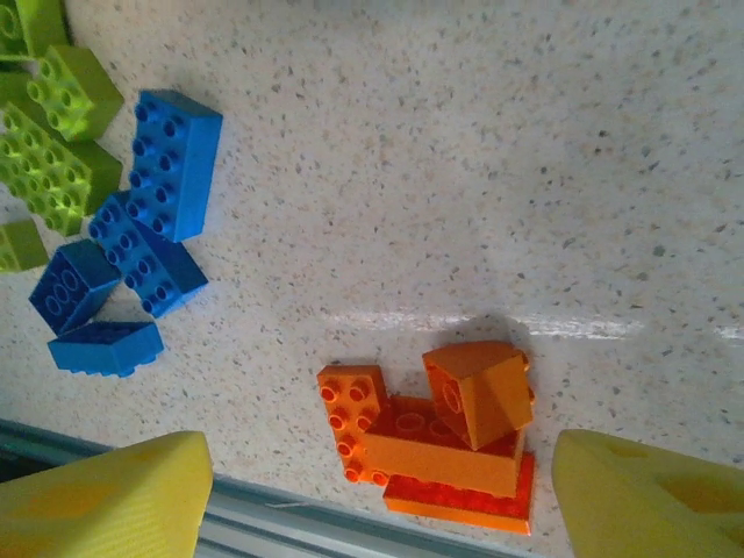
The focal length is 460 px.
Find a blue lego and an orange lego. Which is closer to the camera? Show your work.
Blue lego: at (78, 279), depth ≈ 26.4 cm
Orange lego: at (477, 378), depth ≈ 16.9 cm
Depths: 16.9 < 26.4
Closer: orange lego
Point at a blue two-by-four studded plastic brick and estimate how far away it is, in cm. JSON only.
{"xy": [105, 348], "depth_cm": 25.8}
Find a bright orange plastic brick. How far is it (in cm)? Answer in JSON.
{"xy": [435, 500], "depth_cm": 19.4}
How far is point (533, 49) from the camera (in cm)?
14.8
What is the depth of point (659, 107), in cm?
14.0
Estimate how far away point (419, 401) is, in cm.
21.6
